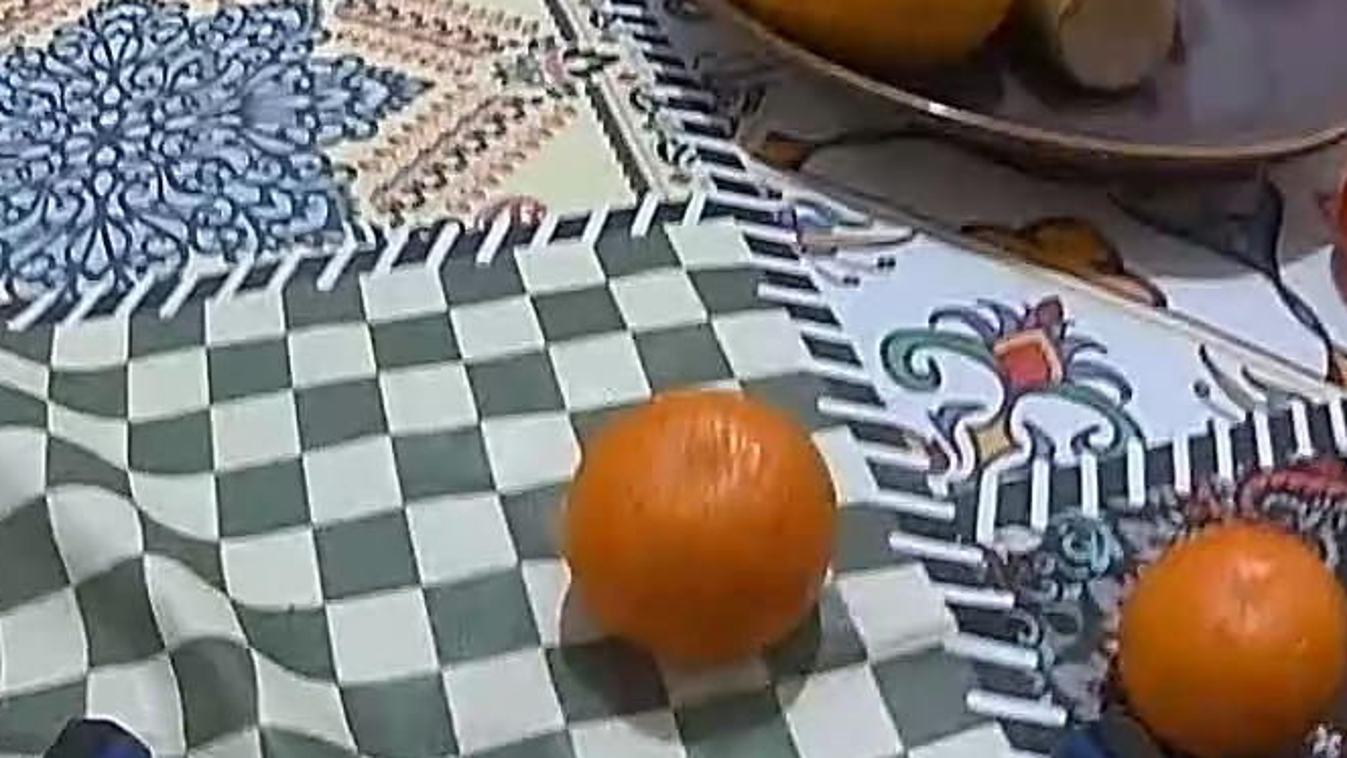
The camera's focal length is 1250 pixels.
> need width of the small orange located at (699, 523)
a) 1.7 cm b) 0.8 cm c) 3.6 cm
c
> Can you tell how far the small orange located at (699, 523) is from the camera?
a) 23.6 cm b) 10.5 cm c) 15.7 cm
c
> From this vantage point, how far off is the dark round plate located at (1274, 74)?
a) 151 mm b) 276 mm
b
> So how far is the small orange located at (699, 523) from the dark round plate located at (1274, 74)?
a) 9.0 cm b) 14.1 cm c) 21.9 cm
c
